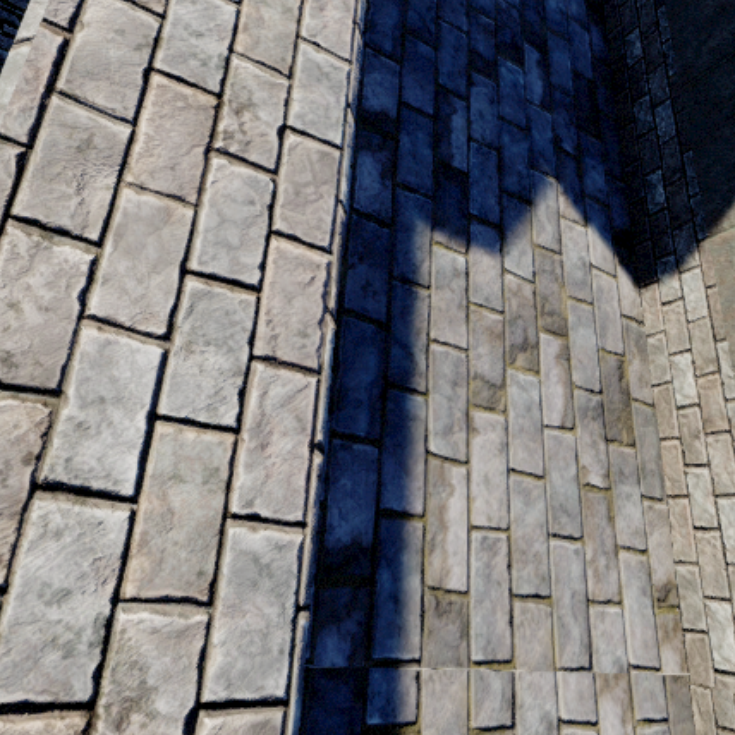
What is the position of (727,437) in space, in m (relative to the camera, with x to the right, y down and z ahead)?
(2.16, 0.41, 3.61)

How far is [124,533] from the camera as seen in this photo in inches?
44.6

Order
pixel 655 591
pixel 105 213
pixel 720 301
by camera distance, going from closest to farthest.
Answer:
pixel 105 213
pixel 655 591
pixel 720 301

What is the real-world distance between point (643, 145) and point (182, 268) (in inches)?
176

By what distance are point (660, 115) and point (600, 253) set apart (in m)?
1.36

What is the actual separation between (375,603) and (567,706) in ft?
4.00

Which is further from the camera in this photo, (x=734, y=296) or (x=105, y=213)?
(x=734, y=296)

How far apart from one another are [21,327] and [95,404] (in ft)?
0.75

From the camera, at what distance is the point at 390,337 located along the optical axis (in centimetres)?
297

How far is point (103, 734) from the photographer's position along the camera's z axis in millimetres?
1036

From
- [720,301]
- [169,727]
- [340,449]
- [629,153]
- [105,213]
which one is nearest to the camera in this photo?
[169,727]

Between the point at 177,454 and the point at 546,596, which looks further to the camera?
the point at 546,596

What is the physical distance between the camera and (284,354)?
4.73 feet

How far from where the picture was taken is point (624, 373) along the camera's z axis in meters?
4.00

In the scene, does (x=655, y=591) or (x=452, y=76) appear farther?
(x=452, y=76)

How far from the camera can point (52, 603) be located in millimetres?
1035

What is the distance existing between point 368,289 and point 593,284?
192 cm

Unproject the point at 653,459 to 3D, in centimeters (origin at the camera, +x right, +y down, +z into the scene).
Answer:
(185, 59, 385)

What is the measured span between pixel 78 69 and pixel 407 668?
2580mm

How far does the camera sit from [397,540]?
2670 mm

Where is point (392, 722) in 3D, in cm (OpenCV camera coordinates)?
(9, 150, 243)

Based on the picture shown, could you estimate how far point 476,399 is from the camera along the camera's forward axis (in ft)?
10.5

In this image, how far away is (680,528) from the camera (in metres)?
3.72
